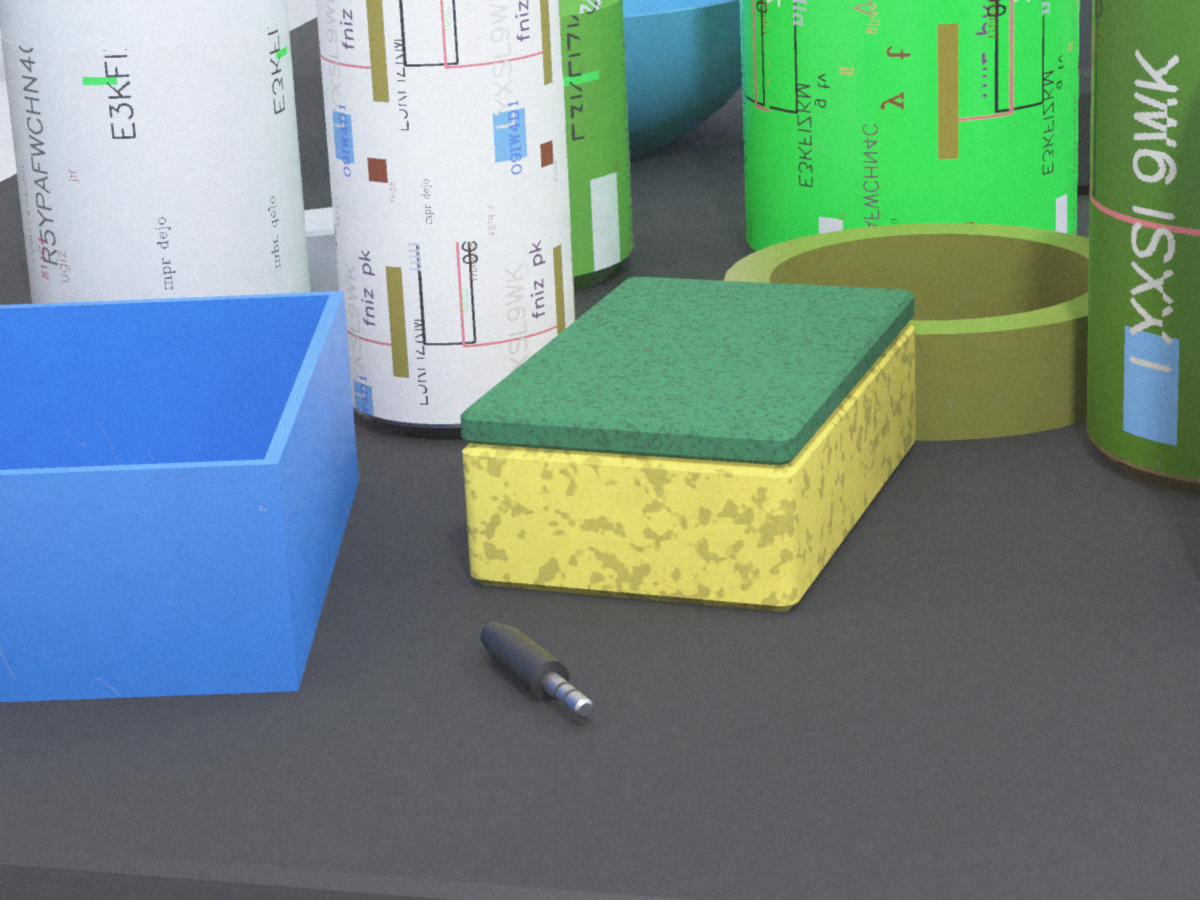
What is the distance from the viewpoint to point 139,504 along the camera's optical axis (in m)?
0.46

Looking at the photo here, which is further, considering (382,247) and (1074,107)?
(1074,107)

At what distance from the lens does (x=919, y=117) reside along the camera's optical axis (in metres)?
0.68

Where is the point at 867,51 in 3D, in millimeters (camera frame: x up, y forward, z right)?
(100, 672, 67)

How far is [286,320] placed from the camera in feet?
1.84

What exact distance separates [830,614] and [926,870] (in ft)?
0.33

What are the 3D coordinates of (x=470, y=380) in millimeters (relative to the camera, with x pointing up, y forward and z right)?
(15, 591, -28)

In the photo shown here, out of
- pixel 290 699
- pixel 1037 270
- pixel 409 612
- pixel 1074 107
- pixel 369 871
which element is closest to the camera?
pixel 369 871

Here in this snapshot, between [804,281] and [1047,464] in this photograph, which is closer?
[1047,464]

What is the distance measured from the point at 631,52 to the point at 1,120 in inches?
157.45

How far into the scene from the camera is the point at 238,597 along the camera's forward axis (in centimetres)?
46.5

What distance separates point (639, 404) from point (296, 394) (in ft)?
0.21

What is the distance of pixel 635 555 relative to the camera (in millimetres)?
499

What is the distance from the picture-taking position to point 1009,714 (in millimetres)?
448

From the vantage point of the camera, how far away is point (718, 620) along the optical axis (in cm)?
49.3

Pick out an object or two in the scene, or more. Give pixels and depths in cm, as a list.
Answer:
- plug [533,667]: 46.0 cm

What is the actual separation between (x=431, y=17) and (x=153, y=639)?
6.40 inches

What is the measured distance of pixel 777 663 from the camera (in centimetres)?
47.3
